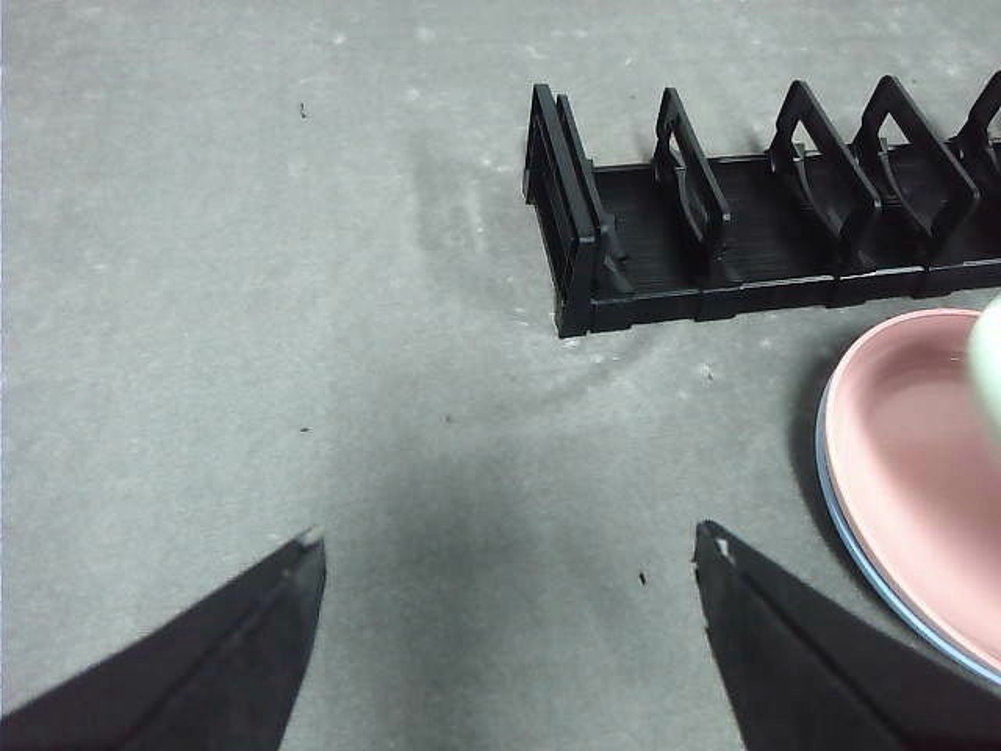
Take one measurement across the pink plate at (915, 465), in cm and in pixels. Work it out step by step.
Actual size ≈ 15.8 cm
Edge pixels: (891, 319), (943, 636)
Size in pixels = sqrt((943 - 891)^2 + (636 - 319)^2) = 321 px
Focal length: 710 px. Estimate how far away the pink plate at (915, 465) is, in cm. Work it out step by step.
Depth = focal length * actual size / size in pixels = 710 * 15.8 / 321 = 34.9 cm
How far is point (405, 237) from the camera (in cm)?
43.2
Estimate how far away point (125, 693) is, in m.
0.075
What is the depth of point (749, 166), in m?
0.461
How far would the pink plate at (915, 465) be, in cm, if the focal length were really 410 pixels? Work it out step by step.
Depth = focal length * actual size / size in pixels = 410 * 15.8 / 321 = 20.2 cm
